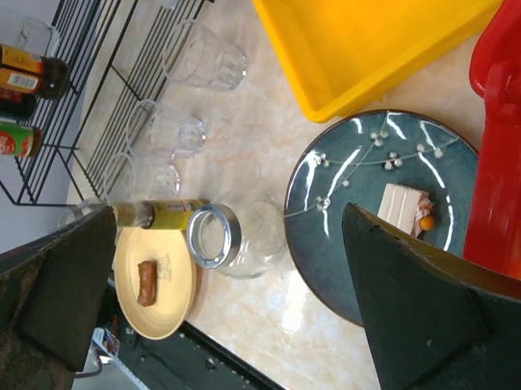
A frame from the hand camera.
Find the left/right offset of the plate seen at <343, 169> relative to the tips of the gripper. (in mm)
Right by 116 millimetres.

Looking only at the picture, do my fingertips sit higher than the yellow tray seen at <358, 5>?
No.

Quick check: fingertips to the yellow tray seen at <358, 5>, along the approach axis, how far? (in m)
0.328 metres.

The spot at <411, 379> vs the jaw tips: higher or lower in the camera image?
Lower.

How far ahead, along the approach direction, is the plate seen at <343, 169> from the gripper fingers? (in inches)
6.9 inches.

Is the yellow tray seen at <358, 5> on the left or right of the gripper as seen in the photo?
Right.

